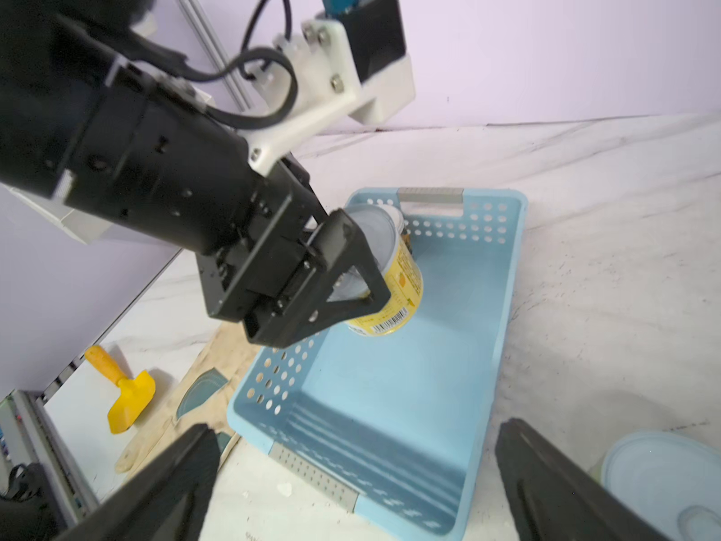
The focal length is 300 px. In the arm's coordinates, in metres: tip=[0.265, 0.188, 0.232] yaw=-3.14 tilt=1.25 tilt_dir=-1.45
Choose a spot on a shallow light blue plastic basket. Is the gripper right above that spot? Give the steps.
Shallow light blue plastic basket: pixel (394, 403)
Where the gripper would land: (446, 523)
Error right in the image ~ -0.033 m
Error up in the image ~ 0.091 m
Image right, in the arm's axes = (cos(yaw), sin(yaw)) = (cos(-3.14), sin(-3.14)) = (-1.000, -0.002)
Image up, in the arm's axes = (-sin(yaw), cos(yaw)) = (0.002, -1.000)
Move = error right * image right + error up * image up = -0.033 * (-1.000, -0.002) + 0.091 * (0.002, -1.000) = (0.033, -0.091) m
Goal = tip + move = (0.265, 0.188) + (0.033, -0.091) = (0.298, 0.097) m
Distance to move = sqrt(0.033**2 + (-0.091)**2) = 0.097 m
Lined up (within 0.02 m)? 0.097 >= 0.02, so no
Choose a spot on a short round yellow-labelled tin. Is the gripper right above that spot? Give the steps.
Short round yellow-labelled tin: pixel (394, 280)
Where the gripper would land: (446, 523)
Error right in the image ~ 0.008 m (as if seen from straight overhead; perspective puts the point's pixel left of the landing spot)
Error up in the image ~ 0.103 m
Image right, in the arm's axes = (cos(yaw), sin(yaw)) = (cos(-3.14), sin(-3.14)) = (-1.000, -0.002)
Image up, in the arm's axes = (-sin(yaw), cos(yaw)) = (0.002, -1.000)
Move = error right * image right + error up * image up = 0.008 * (-1.000, -0.002) + 0.103 * (0.002, -1.000) = (-0.008, -0.103) m
Goal = tip + move = (0.265, 0.188) + (-0.008, -0.103) = (0.257, 0.085) m
Distance to move = sqrt((-0.008)**2 + (-0.103)**2) = 0.103 m
Lined up (within 0.02 m)? 0.103 >= 0.02, so no
